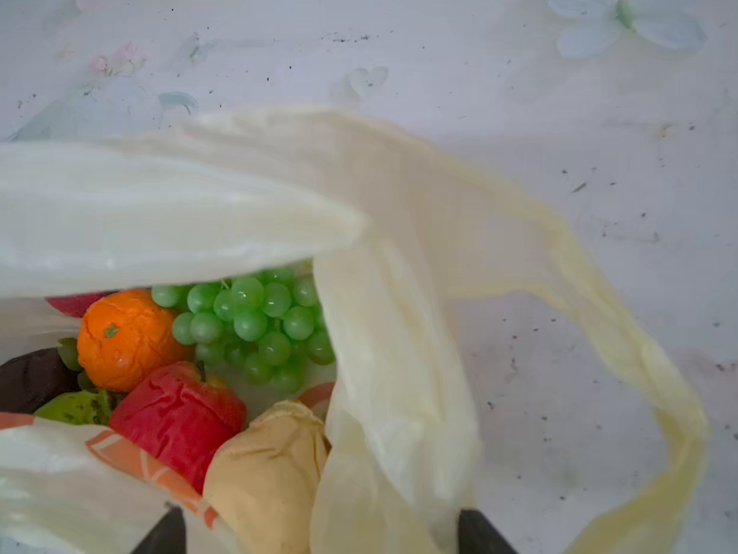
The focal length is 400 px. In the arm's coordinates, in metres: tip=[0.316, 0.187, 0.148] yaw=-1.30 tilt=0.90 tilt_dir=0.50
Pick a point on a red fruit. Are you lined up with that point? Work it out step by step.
Red fruit: pixel (183, 411)
Spot straight below the gripper: (388, 505)
Offset right in the image ≈ -0.095 m
Offset up in the image ≈ 0.044 m
Image right, in the arm's axes = (cos(yaw), sin(yaw)) = (cos(-1.30), sin(-1.30)) = (0.267, -0.964)
Image up, in the arm's axes = (-sin(yaw), cos(yaw)) = (0.964, 0.267)
Move = offset right × image right + offset up × image up = -0.095 × (0.267, -0.964) + 0.044 × (0.964, 0.267) = (0.017, 0.103) m
New position = tip + move = (0.316, 0.187) + (0.017, 0.103) = (0.333, 0.290) m
Length of the move = √(0.017² + 0.103²) = 0.104 m
Lined up (within 0.02 m)? 0.104 ≥ 0.02, so no
